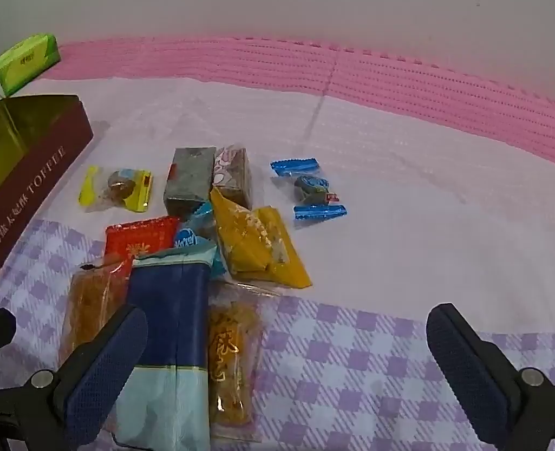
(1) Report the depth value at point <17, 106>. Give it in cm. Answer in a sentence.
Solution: Point <17, 106> lies at roughly 30.7 centimeters from the camera.
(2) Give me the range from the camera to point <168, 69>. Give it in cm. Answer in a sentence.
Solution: In this image, the depth of point <168, 69> is roughly 41.4 centimeters.
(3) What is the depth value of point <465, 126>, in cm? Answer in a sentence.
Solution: Point <465, 126> lies at roughly 34.4 centimeters from the camera.
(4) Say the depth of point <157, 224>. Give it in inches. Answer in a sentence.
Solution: Point <157, 224> is at a depth of 9.5 inches.
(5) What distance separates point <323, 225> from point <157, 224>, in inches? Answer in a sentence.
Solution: Measured in 3D, the distance from point <323, 225> to point <157, 224> is 5.0 inches.
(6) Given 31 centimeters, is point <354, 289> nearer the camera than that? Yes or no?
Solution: yes
